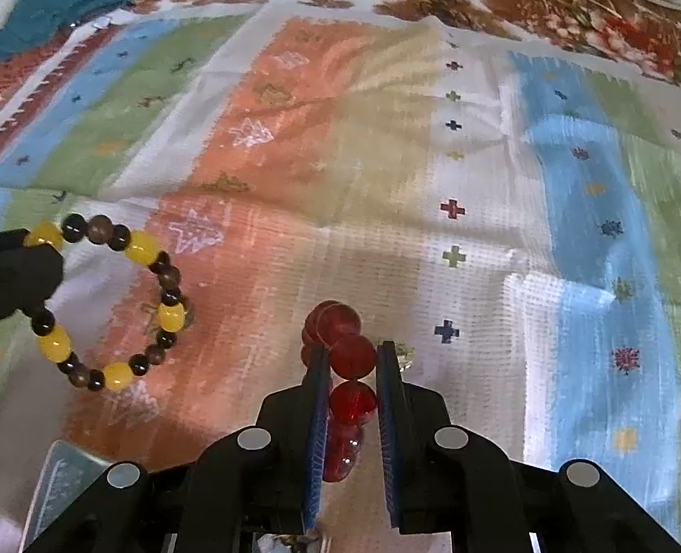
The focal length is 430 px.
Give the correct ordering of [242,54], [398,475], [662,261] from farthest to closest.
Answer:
[242,54] → [662,261] → [398,475]

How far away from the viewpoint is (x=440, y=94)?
1.352 feet

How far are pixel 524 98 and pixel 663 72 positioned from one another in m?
0.376

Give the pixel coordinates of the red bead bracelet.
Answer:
(351, 359)

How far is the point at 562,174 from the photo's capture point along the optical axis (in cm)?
34.9

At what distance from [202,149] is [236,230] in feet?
0.374

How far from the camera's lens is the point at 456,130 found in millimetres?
378

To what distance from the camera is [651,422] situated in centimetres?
22.2

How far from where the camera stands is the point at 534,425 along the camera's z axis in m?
0.225

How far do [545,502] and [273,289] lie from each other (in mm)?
242

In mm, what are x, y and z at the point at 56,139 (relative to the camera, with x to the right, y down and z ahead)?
(-323, -150, 383)

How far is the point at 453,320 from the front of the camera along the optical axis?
27.0 cm

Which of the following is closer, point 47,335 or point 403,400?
point 403,400

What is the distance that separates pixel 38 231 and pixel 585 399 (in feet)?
0.990

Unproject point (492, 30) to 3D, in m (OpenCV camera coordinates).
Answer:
(0.222, -0.363, 0.524)

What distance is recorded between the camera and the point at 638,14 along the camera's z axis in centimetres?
53.4

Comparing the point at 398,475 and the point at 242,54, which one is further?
the point at 242,54

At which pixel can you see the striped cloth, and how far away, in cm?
[499,193], 32.9 cm

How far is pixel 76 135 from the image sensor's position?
0.383 meters
